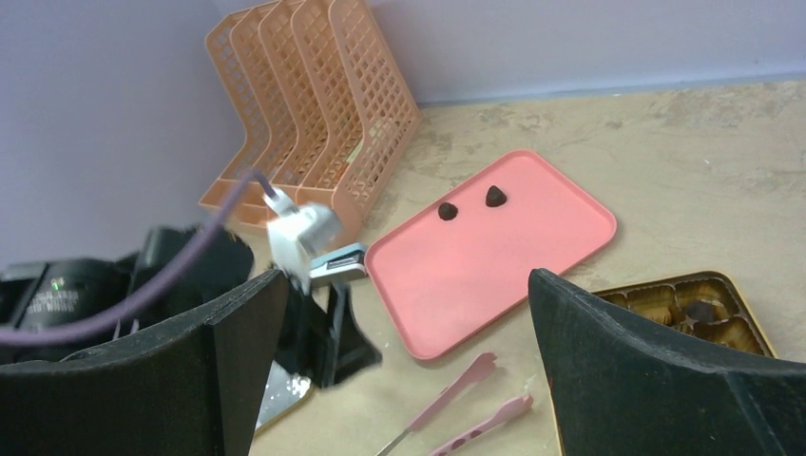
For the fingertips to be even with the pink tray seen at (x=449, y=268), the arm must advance 24.0 centimetres.
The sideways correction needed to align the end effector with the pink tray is 5.5 centimetres right.
